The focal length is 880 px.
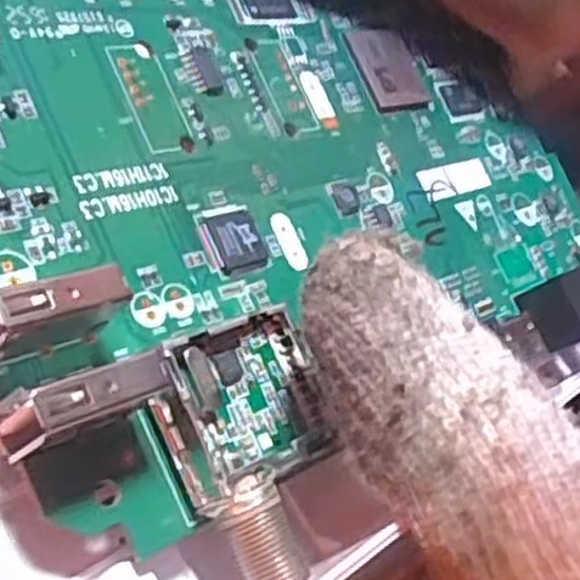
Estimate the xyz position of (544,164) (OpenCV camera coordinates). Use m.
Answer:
(0.066, -0.032, 0.225)

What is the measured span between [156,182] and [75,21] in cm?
3.1

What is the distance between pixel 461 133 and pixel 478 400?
10.1cm

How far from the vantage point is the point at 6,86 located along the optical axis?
13.7 centimetres

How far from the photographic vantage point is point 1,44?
0.459ft

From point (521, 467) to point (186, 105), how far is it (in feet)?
0.279

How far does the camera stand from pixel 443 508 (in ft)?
0.401

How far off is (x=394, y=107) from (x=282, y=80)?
0.031m

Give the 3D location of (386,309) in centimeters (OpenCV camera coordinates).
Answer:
(1.4, 0.3, 12.3)

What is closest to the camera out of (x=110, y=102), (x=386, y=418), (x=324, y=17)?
(x=386, y=418)

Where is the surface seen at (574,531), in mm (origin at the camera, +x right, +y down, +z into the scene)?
(42, 36, 128)

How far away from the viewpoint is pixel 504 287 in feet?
0.643

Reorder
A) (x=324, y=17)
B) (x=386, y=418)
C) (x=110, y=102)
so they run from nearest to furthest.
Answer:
(x=386, y=418)
(x=110, y=102)
(x=324, y=17)

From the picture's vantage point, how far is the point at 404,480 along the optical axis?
0.121 metres

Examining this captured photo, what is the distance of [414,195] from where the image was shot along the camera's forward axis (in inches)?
7.47

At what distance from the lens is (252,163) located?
0.536 ft

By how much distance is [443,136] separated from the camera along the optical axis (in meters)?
0.205

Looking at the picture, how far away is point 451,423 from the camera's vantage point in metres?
0.124

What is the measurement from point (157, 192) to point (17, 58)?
0.030m

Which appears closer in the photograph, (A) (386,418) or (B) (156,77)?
(A) (386,418)

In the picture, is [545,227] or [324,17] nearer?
[324,17]

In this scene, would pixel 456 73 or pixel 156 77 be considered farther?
pixel 456 73
